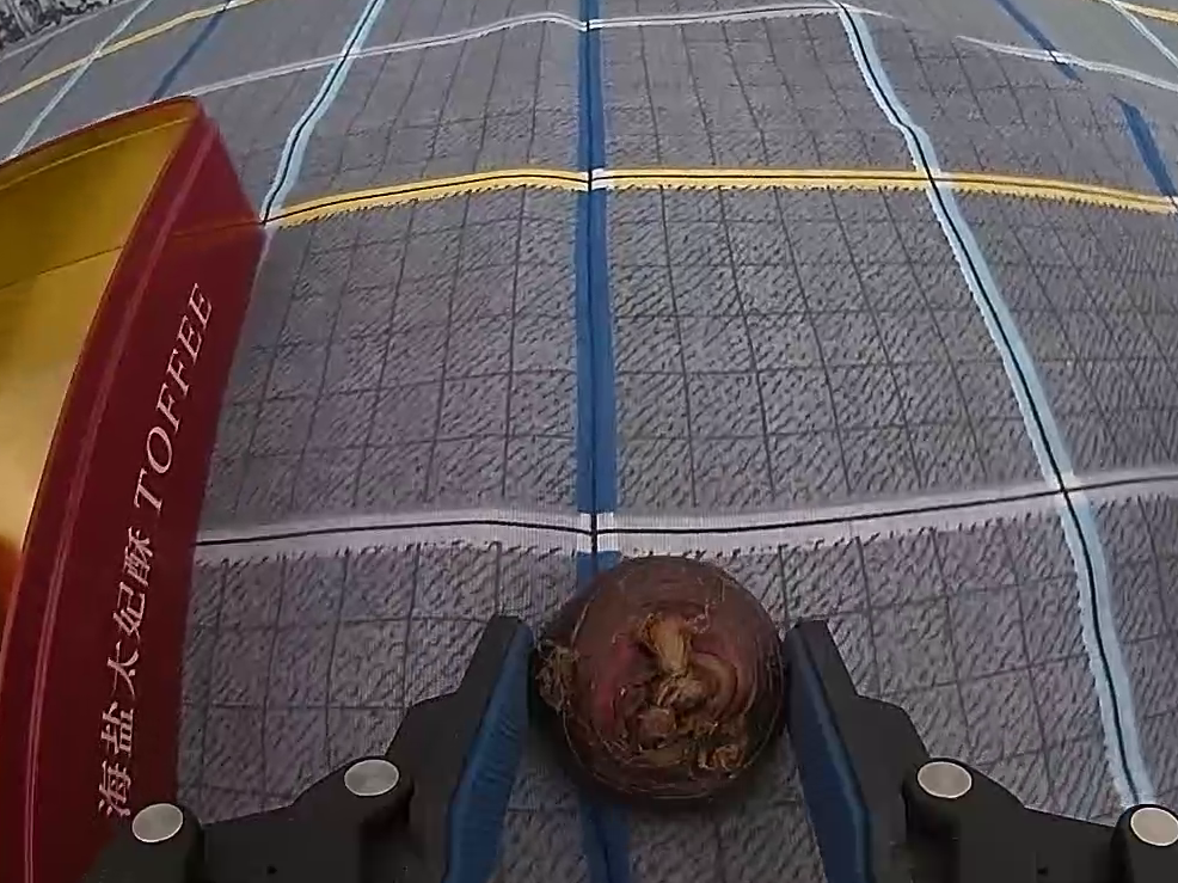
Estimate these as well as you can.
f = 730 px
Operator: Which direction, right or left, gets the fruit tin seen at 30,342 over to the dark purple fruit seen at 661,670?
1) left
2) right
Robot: 2
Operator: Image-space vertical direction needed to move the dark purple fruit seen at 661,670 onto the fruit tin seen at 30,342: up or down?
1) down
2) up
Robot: 2
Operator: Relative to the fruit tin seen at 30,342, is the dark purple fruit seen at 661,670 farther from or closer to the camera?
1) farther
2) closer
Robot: 2
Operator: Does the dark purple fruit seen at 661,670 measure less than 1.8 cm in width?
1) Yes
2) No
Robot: 2
